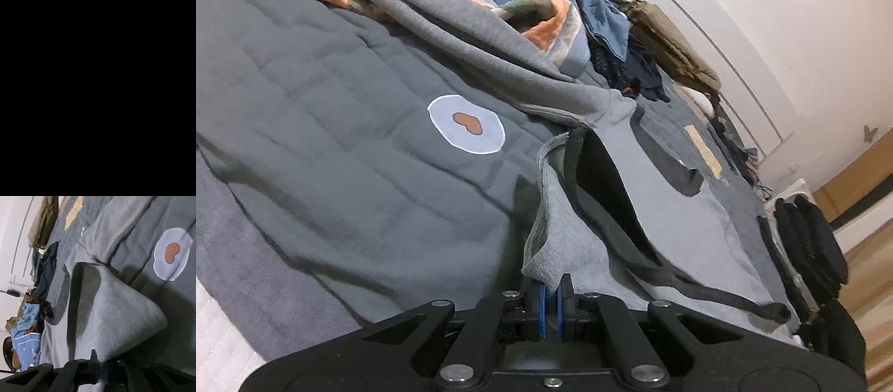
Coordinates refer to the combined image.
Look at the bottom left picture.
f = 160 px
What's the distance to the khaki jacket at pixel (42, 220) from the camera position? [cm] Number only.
129.6
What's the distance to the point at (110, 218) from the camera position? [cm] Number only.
31.0
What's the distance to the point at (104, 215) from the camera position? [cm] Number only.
33.5
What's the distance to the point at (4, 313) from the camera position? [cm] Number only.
220.9
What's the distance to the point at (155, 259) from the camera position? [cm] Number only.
20.4
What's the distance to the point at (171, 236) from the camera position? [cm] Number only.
18.2
